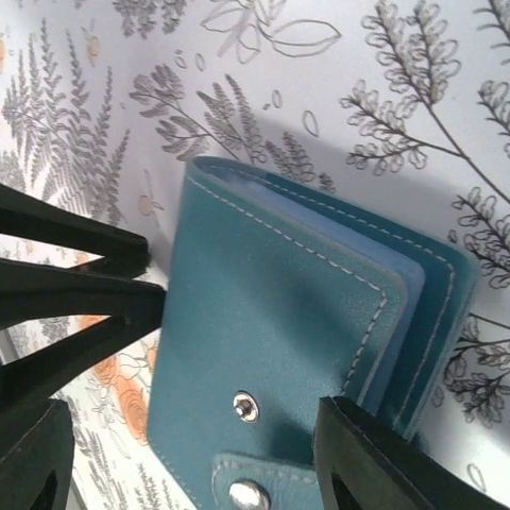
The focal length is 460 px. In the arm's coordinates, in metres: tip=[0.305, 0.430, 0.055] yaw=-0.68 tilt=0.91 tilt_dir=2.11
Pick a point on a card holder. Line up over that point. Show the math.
Card holder: pixel (318, 298)
Going straight down, the gripper lands at: (276, 388)
Gap right in the picture ≈ 0.012 m
Gap up in the picture ≈ 0.025 m
Picture right, in the arm's axes = (cos(yaw), sin(yaw)) = (cos(-0.68), sin(-0.68)) = (0.778, -0.629)
Picture up, in the arm's axes = (-sin(yaw), cos(yaw)) = (0.629, 0.778)
Move = gap right × picture right + gap up × picture up = 0.012 × (0.778, -0.629) + 0.025 × (0.629, 0.778) = (0.025, 0.012) m
Target = tip + move = (0.305, 0.430) + (0.025, 0.012) = (0.330, 0.442) m
Length of the move = √(0.025² + 0.012²) = 0.028 m
Lined up already (within 0.02 m)? 0.028 ≥ 0.02, so no
